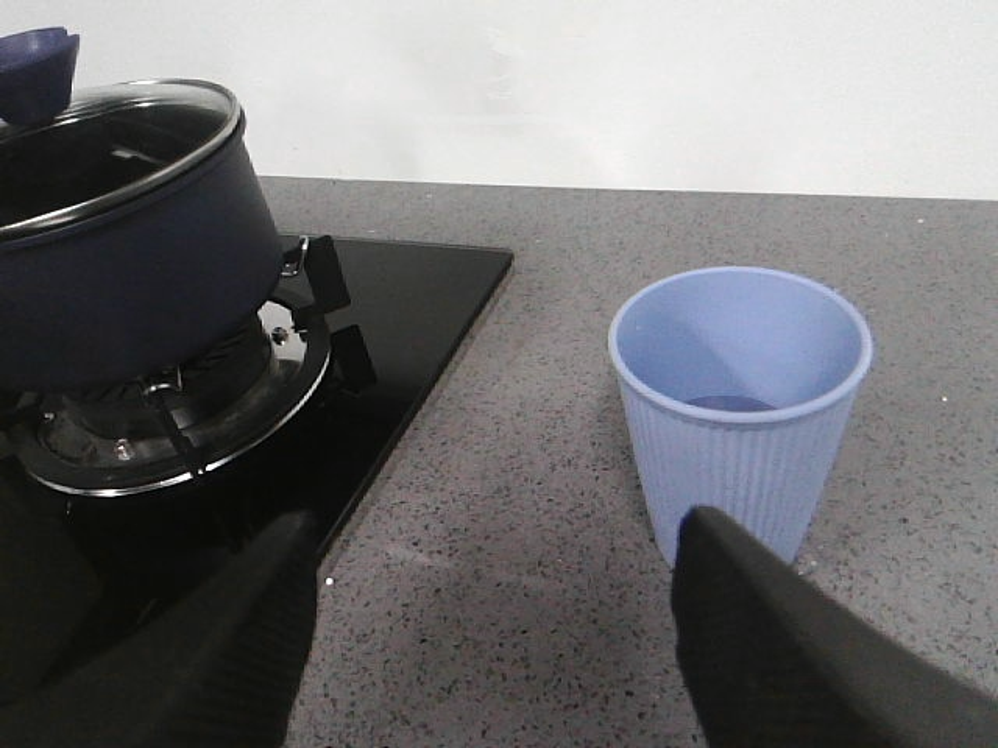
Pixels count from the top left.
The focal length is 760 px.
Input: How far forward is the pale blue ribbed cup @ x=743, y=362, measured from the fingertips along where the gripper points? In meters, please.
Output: The remaining forward travel before the fingers are even with the pale blue ribbed cup @ x=743, y=362 is 0.181 meters.
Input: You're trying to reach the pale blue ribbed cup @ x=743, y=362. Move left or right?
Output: To center on the pale blue ribbed cup @ x=743, y=362, the arm must translate right.
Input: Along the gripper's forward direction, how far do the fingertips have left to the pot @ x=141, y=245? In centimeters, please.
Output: Measured along the approach axis, the fingertips are short of the pot @ x=141, y=245 by 21.9 centimeters.
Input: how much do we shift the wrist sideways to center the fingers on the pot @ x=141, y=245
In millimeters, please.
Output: Measured sideways from the fingers, the position of the pot @ x=141, y=245 is 149 millimeters to the left.
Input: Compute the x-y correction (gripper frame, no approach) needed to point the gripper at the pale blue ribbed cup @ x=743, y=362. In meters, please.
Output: The alignment correction needed for the pale blue ribbed cup @ x=743, y=362 in the tool frame is 0.096 meters to the right and 0.036 meters down.
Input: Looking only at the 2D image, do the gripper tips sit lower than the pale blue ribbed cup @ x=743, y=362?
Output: Yes.
